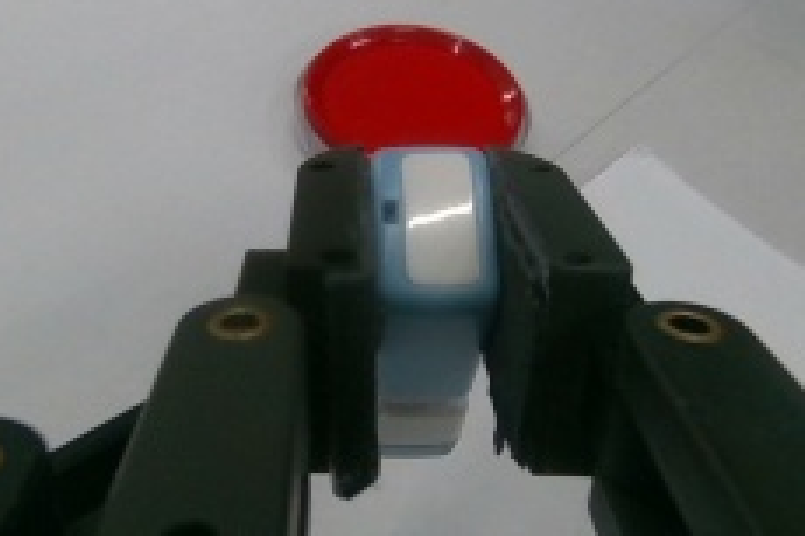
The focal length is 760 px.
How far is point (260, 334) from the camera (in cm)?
7.7
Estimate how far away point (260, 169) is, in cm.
24.7
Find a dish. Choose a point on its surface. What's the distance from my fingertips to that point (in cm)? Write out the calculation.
Where the fingertips would meet: at (404, 251), depth ~ 10.8 cm
Dish: at (411, 89), depth ~ 26.0 cm
Ahead = object depth - fingertip depth = 26.0 - 10.8 = 15.2 cm
Right of the fingertips ~ 0.9 cm
Down from the fingertips ~ -6.2 cm
Straight-line distance = sqrt(ahead**2 + right**2 + down**2) = sqrt(15.2**2 + 0.9**2 + (-6.2)**2) = 16.4 cm
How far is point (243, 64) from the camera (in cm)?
27.7
